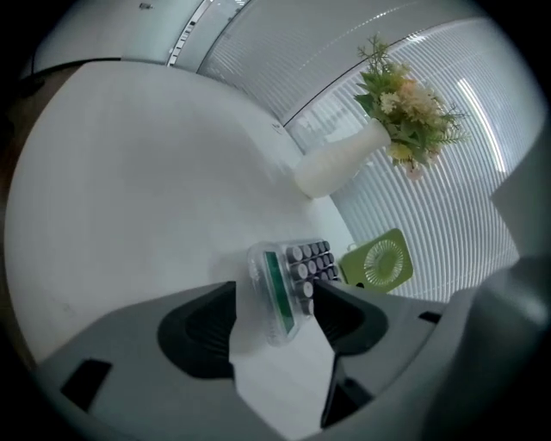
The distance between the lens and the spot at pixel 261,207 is 177 millimeters.
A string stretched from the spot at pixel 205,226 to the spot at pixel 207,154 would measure 102 millimeters.
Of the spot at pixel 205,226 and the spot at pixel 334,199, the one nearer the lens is the spot at pixel 205,226.
